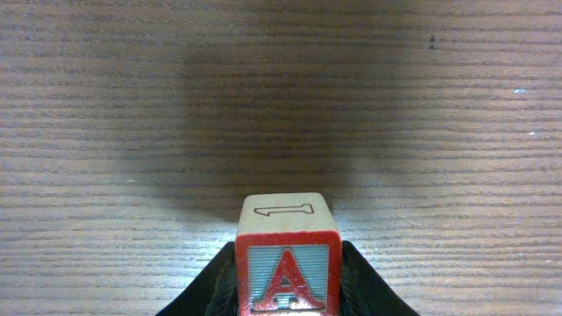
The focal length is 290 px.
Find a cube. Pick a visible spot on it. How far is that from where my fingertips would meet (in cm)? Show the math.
Where the fingertips would meet: pixel (280, 259), depth ≈ 9.5 cm
Cube: pixel (287, 235), depth ≈ 7.8 cm
Forward = object depth − fingertip depth = 7.8 − 9.5 = -1.7 cm
Right of the fingertips ≈ 0.2 cm
Down from the fingertips ≈ -1.2 cm
Total distance = √(forward² + right² + down²) = √((-1.7)² + 0.2² + (-1.2)²) = 2.1 cm
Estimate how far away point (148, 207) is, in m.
0.106
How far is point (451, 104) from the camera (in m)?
0.103
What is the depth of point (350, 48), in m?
0.097
